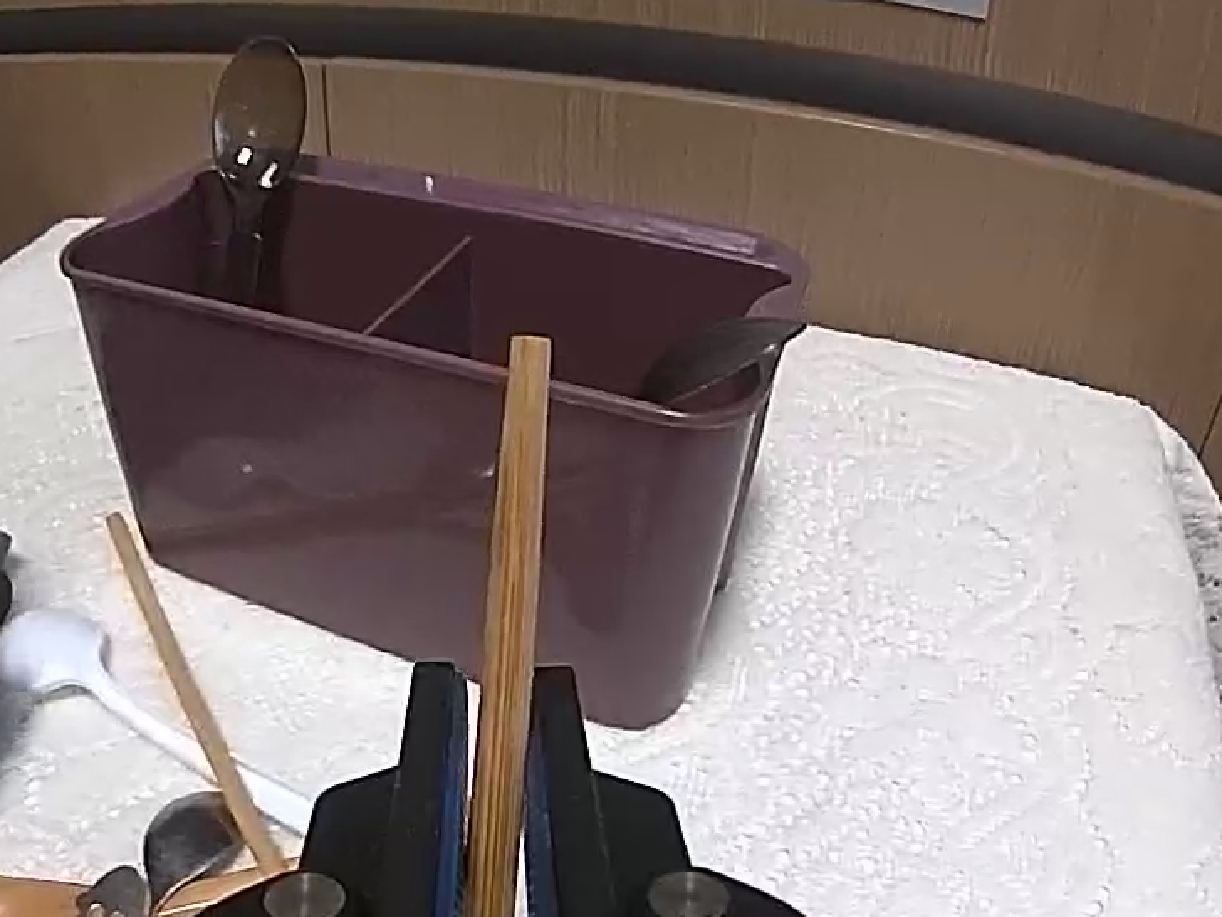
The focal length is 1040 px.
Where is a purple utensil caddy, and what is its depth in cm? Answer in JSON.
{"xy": [413, 461], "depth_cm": 24.4}
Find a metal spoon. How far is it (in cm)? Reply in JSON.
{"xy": [187, 833], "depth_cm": 23.5}
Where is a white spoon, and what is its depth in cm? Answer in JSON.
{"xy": [61, 649], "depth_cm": 28.1}
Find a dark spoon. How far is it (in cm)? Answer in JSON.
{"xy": [257, 125], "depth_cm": 30.0}
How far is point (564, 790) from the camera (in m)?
0.09
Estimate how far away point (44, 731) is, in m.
0.26
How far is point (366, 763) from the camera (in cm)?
26.0
